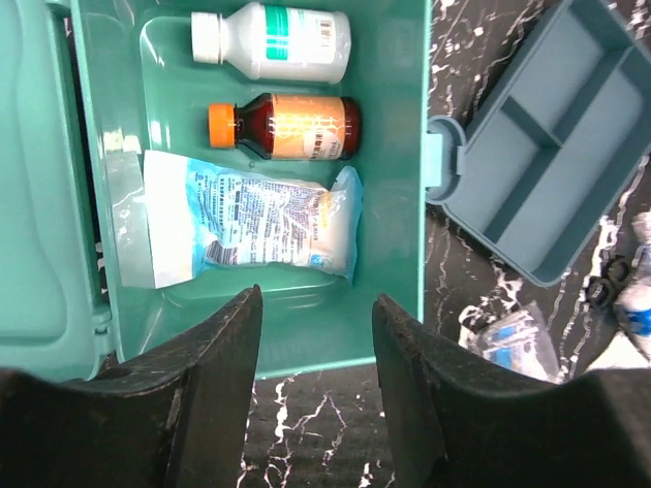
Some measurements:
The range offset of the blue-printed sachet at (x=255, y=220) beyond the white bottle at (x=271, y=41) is 0.038 metres.
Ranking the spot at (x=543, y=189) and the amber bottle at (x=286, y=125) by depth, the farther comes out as the spot at (x=543, y=189).
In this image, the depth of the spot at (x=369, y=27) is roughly 0.247 metres.
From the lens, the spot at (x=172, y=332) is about 0.262 metres away.
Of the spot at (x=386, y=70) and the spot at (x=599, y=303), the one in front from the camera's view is the spot at (x=386, y=70).
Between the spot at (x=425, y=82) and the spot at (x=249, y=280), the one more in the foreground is the spot at (x=425, y=82).
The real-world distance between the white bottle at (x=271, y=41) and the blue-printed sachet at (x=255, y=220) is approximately 0.116 metres.
